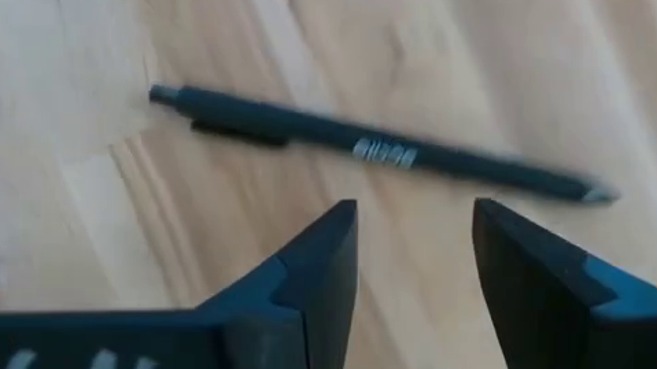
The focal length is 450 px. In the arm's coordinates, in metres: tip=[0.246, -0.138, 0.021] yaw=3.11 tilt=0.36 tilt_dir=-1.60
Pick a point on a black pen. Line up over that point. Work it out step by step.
Black pen: at (377, 150)
Where the gripper would land: (411, 197)
Error right in the picture ≈ -0.010 m
Error up in the picture ≈ 0.015 m
Picture right, in the arm's axes = (cos(yaw), sin(yaw)) = (cos(3.11), sin(3.11)) = (-1.000, 0.032)
Picture up, in the arm's axes = (-sin(yaw), cos(yaw)) = (-0.032, -1.000)
Move = error right × picture right + error up × picture up = -0.010 × (-1.000, 0.032) + 0.015 × (-0.032, -1.000) = (0.010, -0.015) m
Target = tip + move = (0.246, -0.138) + (0.010, -0.015) = (0.256, -0.153) m
Distance to move = √(0.010² + (-0.015)²) = 0.018 m
Lined up before the move (within 0.02 m)? 0.018 < 0.02, so yes
